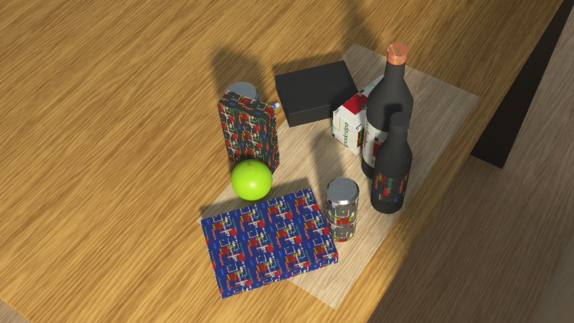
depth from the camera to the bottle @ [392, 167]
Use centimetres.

About 97.0 cm.

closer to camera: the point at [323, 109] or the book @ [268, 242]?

The book @ [268, 242].

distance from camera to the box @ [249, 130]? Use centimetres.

About 105.2 cm.

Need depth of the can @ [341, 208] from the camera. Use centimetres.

About 95.9 cm.

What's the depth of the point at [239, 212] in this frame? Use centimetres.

About 106.2 cm.

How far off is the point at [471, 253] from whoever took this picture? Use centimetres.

About 204.9 cm.

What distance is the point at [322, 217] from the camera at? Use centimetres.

About 105.0 cm.

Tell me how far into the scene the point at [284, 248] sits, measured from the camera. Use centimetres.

About 101.7 cm.

